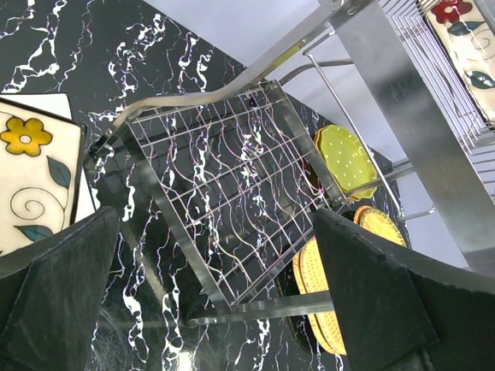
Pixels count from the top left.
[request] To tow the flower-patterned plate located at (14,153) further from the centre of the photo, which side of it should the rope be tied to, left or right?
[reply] left
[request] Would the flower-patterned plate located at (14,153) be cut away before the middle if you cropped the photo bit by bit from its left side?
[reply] yes
